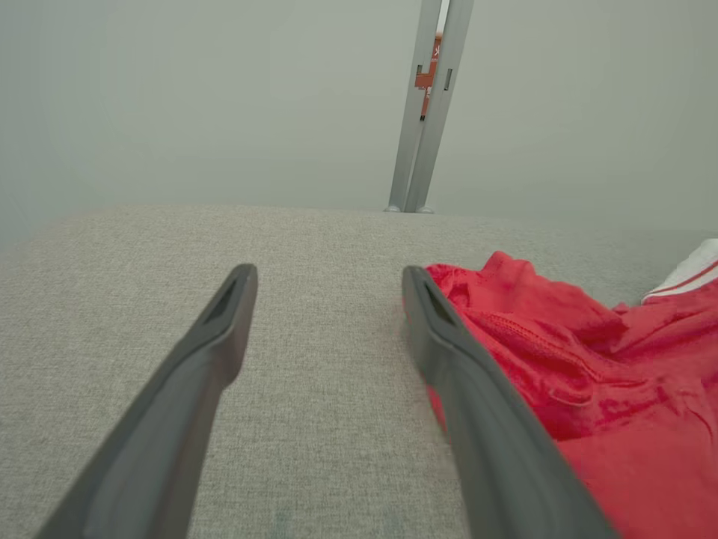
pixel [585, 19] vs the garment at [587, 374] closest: garment at [587, 374]
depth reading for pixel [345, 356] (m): 0.235
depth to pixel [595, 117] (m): 0.699
